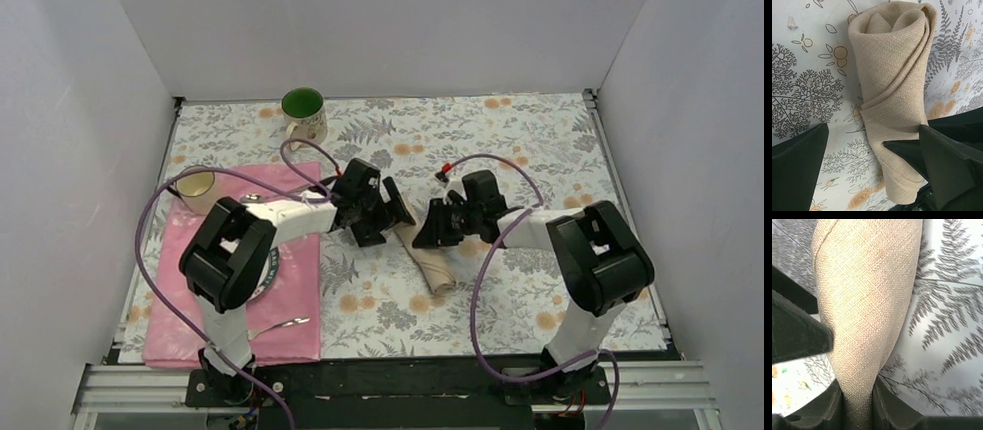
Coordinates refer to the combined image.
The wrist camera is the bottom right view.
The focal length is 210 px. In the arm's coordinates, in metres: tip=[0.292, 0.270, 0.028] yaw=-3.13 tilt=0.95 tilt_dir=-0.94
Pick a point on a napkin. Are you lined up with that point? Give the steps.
Napkin: pixel (865, 300)
Going straight down, the gripper lands at: (870, 374)
Error right in the image ≈ 0.028 m (as if seen from straight overhead; perspective puts the point's pixel left of the landing spot)
Error up in the image ≈ 0.050 m
Image right, in the arm's axes = (cos(yaw), sin(yaw)) = (cos(-3.13), sin(-3.13)) = (-1.000, -0.012)
Image up, in the arm's axes = (-sin(yaw), cos(yaw)) = (0.012, -1.000)
Move = error right × image right + error up × image up = 0.028 × (-1.000, -0.012) + 0.050 × (0.012, -1.000) = (-0.027, -0.050) m
New position = tip + move = (0.292, 0.270) + (-0.027, -0.050) = (0.265, 0.220) m
Length of the move = √((-0.027)² + (-0.050)²) = 0.057 m
Lined up (within 0.02 m)? 0.057 ≥ 0.02, so no
